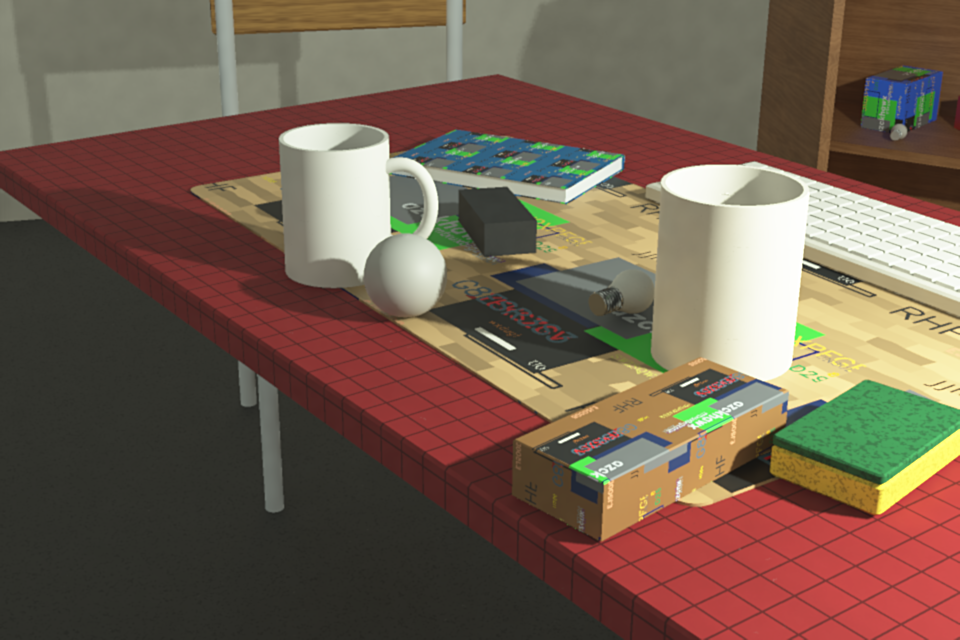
Input: Identify whichever of the mug at pixel 729,268 and the box at pixel 647,446 lies farther from the camera.
Output: mug
Input: depth from camera for the sponge at pixel 868,446
(in mm) Roughly is fine. Leave out the unit.
Output: 714
Input: which of the spot at pixel 153,217 and the spot at pixel 780,277 does the camera see from farther away
Output: spot at pixel 153,217
Input: Need the farther of the spot at pixel 403,314 and the spot at pixel 155,603 from the camera.
Output: spot at pixel 155,603
Input: Which is closer: the spot at pixel 932,361, the spot at pixel 879,130?
Output: spot at pixel 932,361
Input: Camera distance of the spot at pixel 923,372, in mm? Roughly is fine. Leave out the unit.
Output: 858
Input: Length of the straight line joining the spot at pixel 155,603 and the spot at pixel 403,314, in mm? Roughly is fine. Leave out the unit.
Output: 1117
Input: Determine the distance from the sponge at pixel 868,446 to the mug at pixel 729,268. (in mm) Roughly is fine. Leave out the unit.
Output: 148
